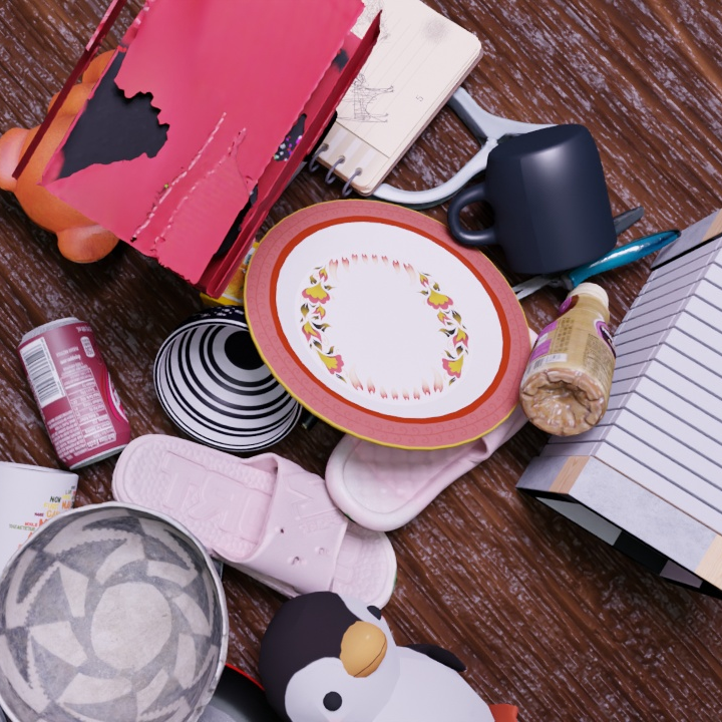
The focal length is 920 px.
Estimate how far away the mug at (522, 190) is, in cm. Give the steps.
Edge pixels: (447, 213), (612, 213)
Actual size parallel to the image plane ≈ 13.0 cm
Size in the image = 612 − 447 = 165 px
Depth = focal length × actual size ÷ size in the image = 920 × 13.0 ÷ 165 = 72.5 cm
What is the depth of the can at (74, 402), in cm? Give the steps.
Edge pixels: (48, 322), (101, 460)
Actual size parallel to the image plane ≈ 12.1 cm
Size in the image = √((101 − 48)² + (460 − 322)²) = 148 px
Depth = focal length × actual size ÷ size in the image = 920 × 12.1 ÷ 148 = 75.2 cm
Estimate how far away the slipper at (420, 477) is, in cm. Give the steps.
Edge pixels: (328, 459), (523, 426)
Actual size parallel to the image plane ≈ 15.6 cm
Size in the image = √((523 − 328)² + (459 − 426)²) = 198 px
Depth = focal length × actual size ÷ size in the image = 920 × 15.6 ÷ 198 = 72.5 cm
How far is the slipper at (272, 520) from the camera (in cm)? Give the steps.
Edge pixels: (130, 443), (395, 586)
Actual size parallel to the image plane ≈ 23.3 cm
Size in the image = √((395 − 130)² + (586 − 443)²) = 301 px
Depth = focal length × actual size ÷ size in the image = 920 × 23.3 ÷ 301 = 71.2 cm
